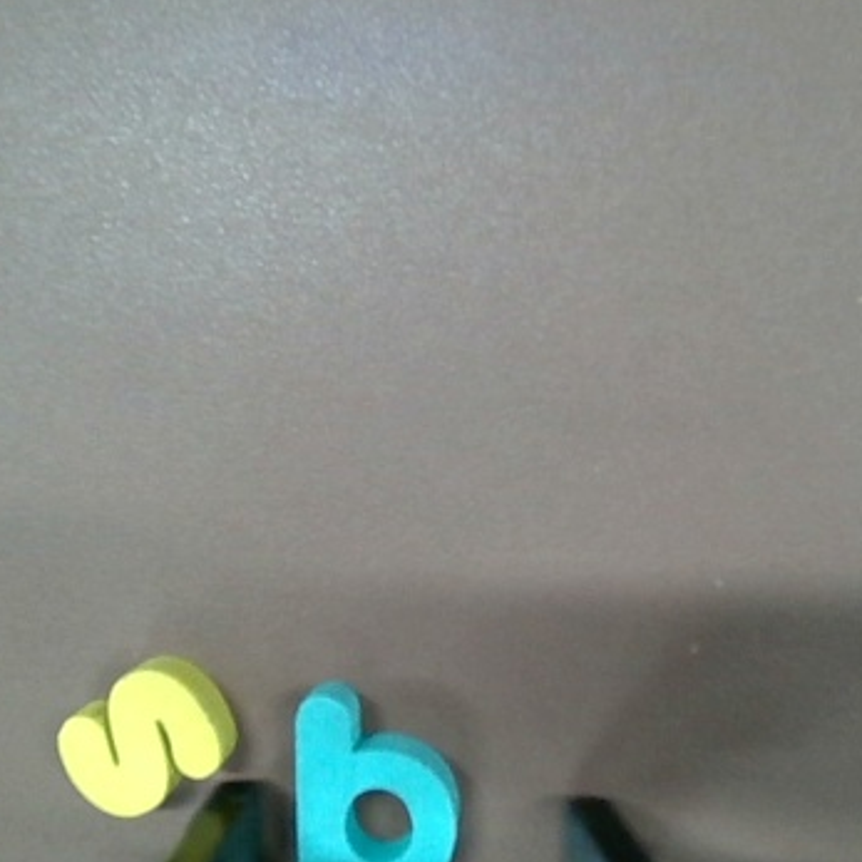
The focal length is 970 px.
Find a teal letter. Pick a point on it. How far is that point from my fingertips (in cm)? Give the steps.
Where the fingertips would meet: pixel (425, 838), depth ≈ 16.4 cm
Teal letter: pixel (341, 763), depth ≈ 14.0 cm
Forward = object depth - fingertip depth = 14.0 - 16.4 = -2.4 cm
Right of the fingertips ≈ -1.1 cm
Down from the fingertips ≈ -2.0 cm
Straight-line distance = sqrt(forward^2 + right^2 + down^2) = sqrt((-2.4)^2 + (-1.1)^2 + (-2.0)^2) = 3.3 cm
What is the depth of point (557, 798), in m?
0.150
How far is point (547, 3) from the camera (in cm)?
14.1
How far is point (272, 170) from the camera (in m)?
0.146
